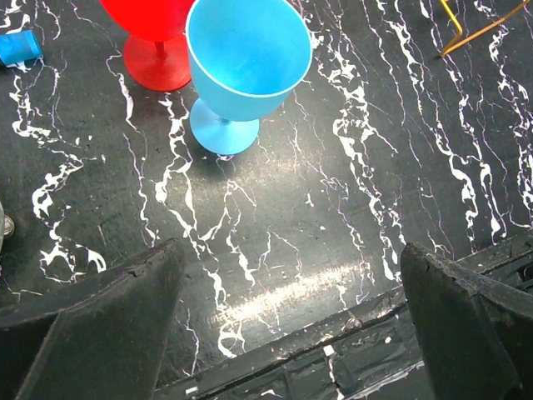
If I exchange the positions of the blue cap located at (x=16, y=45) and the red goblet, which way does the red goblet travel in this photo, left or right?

Left

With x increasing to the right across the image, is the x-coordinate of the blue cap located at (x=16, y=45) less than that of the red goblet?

Yes

